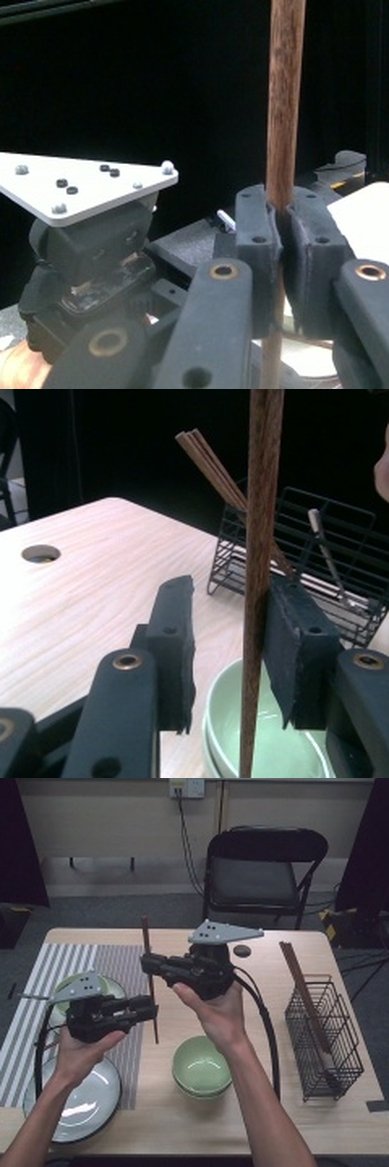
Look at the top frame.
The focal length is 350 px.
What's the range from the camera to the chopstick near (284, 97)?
I'd estimate 3.4 inches.
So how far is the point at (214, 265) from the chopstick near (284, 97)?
Approximately 1.8 inches.
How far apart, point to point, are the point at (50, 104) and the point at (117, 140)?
Looks like 9.0 inches.
